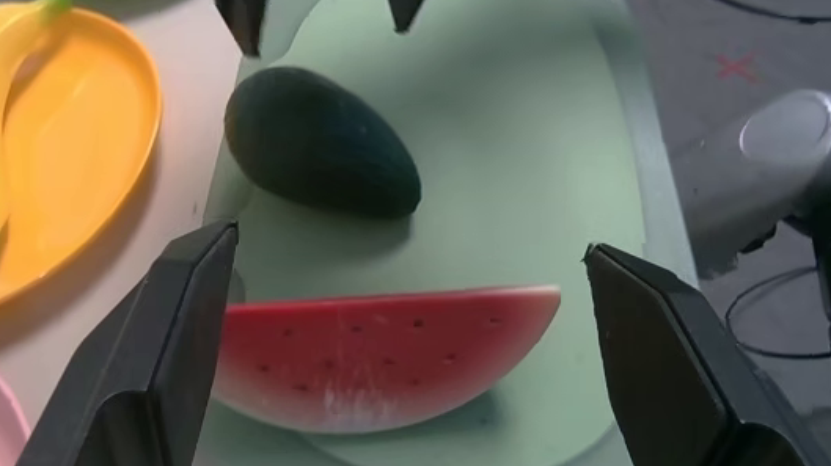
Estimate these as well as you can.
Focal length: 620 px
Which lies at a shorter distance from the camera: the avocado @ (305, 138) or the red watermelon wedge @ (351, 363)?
The red watermelon wedge
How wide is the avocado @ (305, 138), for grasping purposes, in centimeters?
Roughly 4.6 centimeters
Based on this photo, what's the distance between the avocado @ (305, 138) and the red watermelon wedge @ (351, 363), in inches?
Roughly 3.4 inches
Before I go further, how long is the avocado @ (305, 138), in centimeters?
Roughly 8.0 centimeters
